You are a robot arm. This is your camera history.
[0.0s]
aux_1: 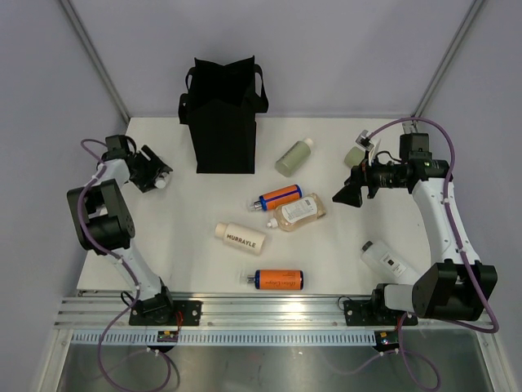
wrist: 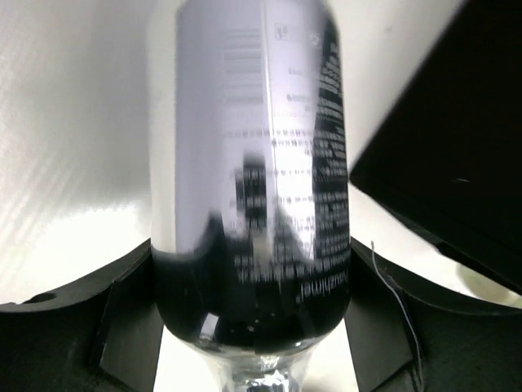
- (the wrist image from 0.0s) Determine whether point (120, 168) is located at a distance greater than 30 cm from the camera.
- No
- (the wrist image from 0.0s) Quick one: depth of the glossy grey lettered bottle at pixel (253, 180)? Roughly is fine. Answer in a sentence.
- The glossy grey lettered bottle at pixel (253, 180) sits about 9 cm away.
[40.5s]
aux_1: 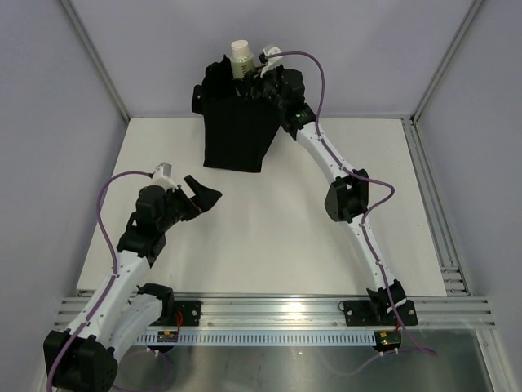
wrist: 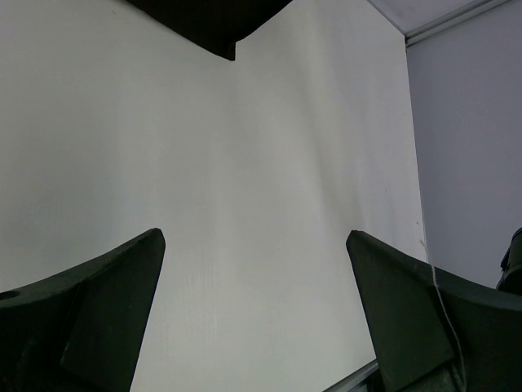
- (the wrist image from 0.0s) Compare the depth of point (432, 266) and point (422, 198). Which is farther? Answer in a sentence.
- That's point (432, 266).
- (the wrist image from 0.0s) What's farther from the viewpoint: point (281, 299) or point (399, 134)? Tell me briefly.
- Point (399, 134), by depth.
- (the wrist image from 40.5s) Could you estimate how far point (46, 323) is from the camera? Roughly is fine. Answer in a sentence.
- The camera is 7 cm from point (46, 323).
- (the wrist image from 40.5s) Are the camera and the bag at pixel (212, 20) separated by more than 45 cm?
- No
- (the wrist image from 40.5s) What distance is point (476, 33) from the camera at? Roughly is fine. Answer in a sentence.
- It's about 75 cm away.
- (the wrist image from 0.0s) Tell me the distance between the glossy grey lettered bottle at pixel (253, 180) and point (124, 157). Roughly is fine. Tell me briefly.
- Just about 9 cm.
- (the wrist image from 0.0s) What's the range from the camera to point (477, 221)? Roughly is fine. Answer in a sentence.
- It's 19 cm away.
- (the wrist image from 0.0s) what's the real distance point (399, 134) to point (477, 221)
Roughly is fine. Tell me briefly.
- About 8 cm.
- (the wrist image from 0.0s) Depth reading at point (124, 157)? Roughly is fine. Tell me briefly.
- Close to 15 cm.
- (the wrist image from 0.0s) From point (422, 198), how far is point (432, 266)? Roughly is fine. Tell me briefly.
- approx 22 cm
